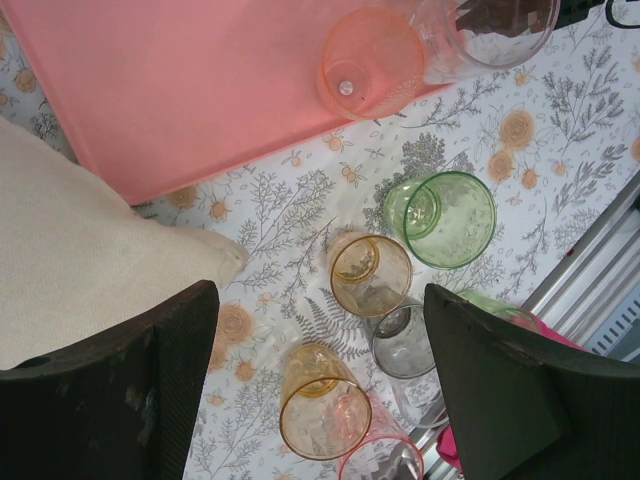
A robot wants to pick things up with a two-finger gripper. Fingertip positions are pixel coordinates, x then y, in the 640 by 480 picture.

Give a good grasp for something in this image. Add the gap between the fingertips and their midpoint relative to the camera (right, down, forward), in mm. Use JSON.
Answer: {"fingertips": [[381, 182], [419, 206]], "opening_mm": 42, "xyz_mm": [75, -41, 346]}

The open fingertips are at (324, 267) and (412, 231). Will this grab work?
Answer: No

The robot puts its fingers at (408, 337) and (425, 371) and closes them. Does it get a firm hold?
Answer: Yes

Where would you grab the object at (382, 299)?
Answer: [[355, 343], [436, 307]]

